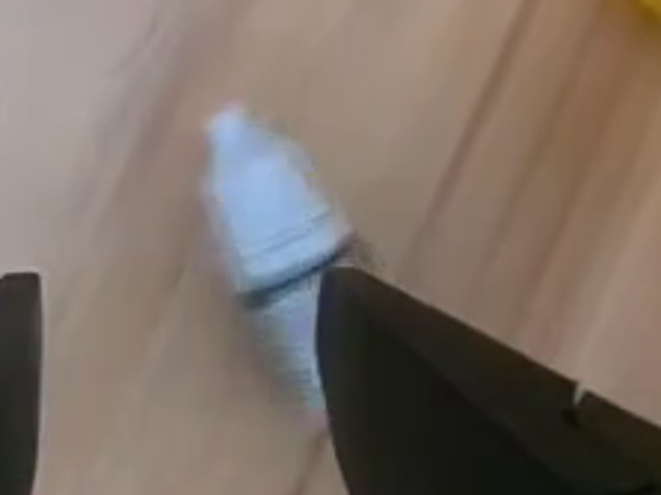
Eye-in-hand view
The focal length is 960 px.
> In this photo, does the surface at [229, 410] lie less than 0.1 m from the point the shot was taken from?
No
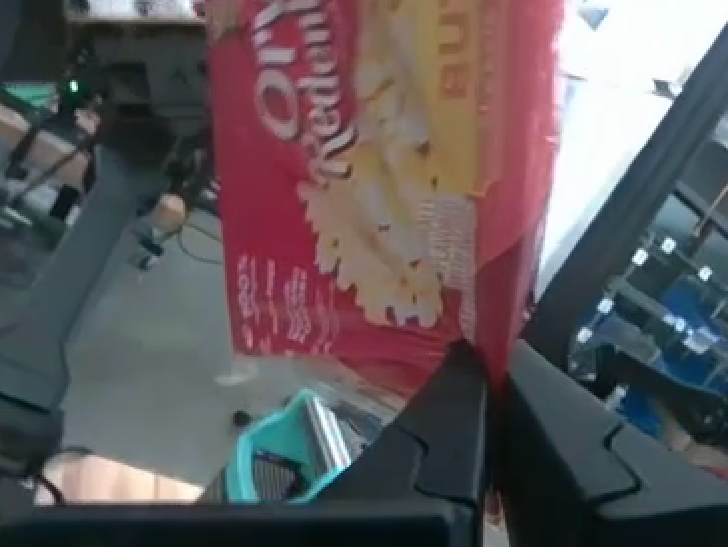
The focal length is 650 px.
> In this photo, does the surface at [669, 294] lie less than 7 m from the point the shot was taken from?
Yes
